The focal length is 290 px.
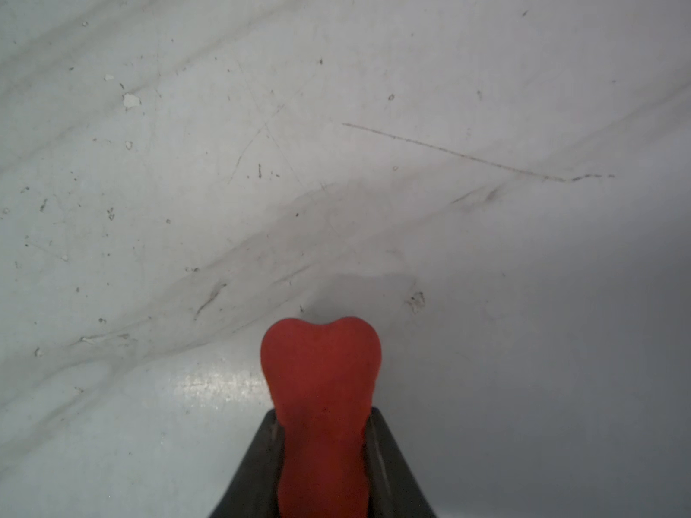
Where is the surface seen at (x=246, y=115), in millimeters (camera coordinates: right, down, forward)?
(-42, -56, 119)

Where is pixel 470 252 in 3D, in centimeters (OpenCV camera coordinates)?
(4.6, -0.2, 11.3)

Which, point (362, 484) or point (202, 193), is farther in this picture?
point (202, 193)

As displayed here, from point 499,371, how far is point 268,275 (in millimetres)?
94

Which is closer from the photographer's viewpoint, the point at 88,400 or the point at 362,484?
the point at 362,484

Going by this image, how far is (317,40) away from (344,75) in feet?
0.060

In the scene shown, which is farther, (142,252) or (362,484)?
(142,252)

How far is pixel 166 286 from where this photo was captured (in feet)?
0.390

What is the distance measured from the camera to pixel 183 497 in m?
0.117

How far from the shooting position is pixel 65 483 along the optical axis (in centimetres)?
12.0

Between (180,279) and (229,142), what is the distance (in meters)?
0.058

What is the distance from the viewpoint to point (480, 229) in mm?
113

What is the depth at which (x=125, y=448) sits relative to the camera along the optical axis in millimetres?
118

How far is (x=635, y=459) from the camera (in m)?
0.109

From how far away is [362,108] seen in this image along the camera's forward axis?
11.6 cm

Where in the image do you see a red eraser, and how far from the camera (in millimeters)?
(321, 358), 82 millimeters

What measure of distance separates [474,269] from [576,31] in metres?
0.089

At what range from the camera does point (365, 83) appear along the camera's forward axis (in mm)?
116
